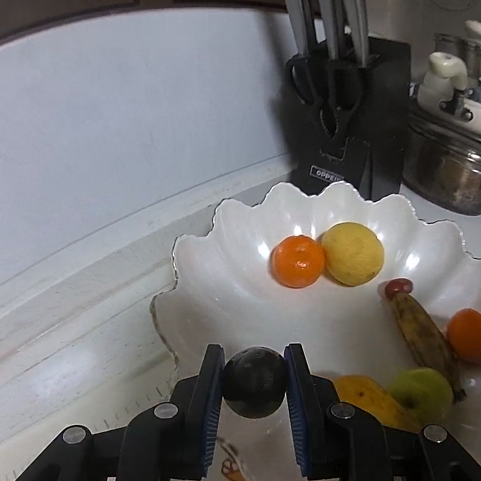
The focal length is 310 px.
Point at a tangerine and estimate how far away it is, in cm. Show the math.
Position in the image: (298, 262)
Endpoints: (269, 262), (325, 262)
Span in pixels = 325 − 269 = 56 px
Real span ≈ 4.9 cm
Depth = focal length × real span ÷ span in pixels = 310 × 4.9 ÷ 56 = 27.1 cm
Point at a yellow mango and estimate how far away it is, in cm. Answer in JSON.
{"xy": [367, 398], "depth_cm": 15.5}
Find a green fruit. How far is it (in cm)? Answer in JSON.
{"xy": [422, 388], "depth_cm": 15.8}
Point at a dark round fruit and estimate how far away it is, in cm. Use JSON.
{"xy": [255, 382], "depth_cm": 10.6}
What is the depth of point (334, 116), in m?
0.268
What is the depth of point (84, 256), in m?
0.253
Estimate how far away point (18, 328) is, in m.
0.223
